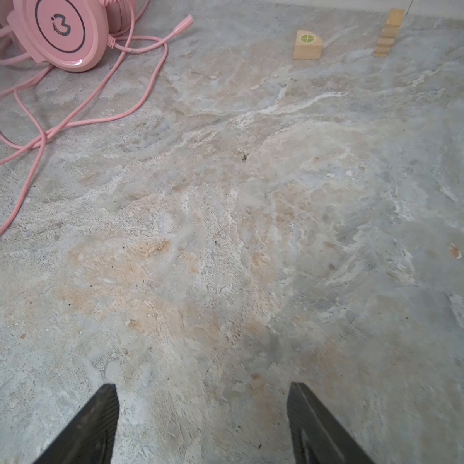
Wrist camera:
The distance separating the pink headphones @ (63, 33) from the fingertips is 39.6cm.
